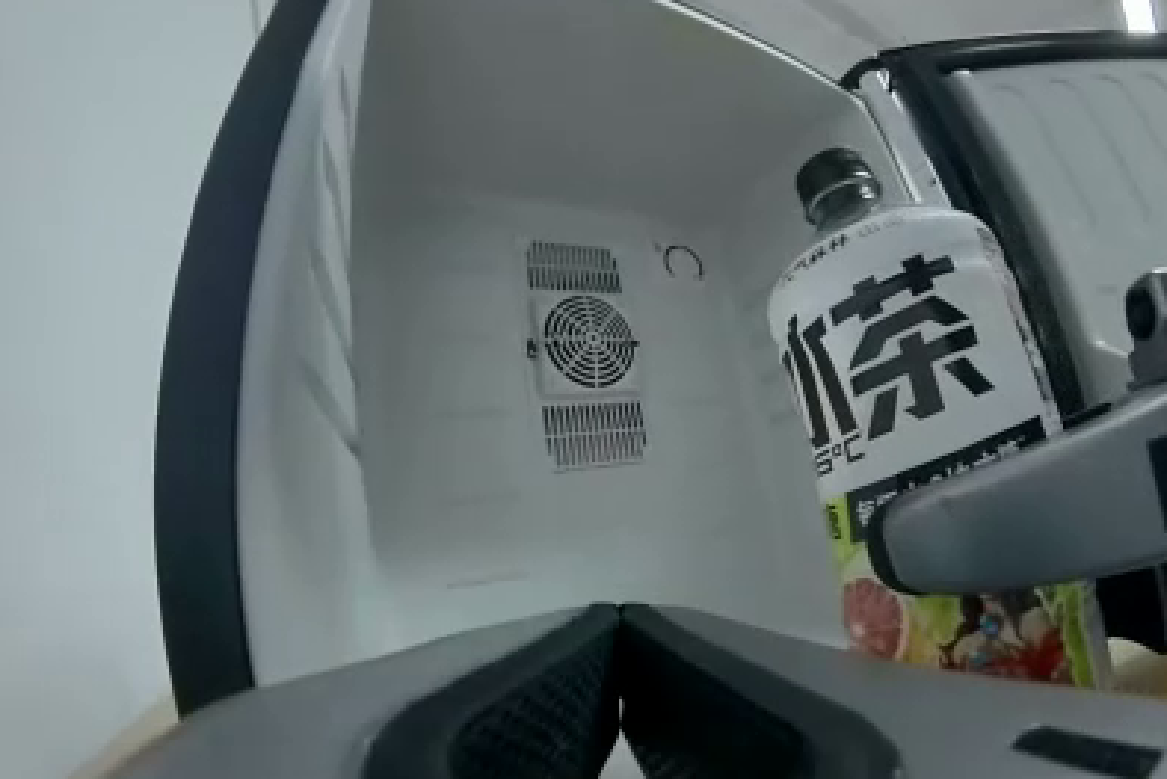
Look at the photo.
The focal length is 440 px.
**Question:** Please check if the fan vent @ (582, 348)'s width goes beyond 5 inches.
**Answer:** no

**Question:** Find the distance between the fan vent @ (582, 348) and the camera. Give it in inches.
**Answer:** roughly 14.3 inches

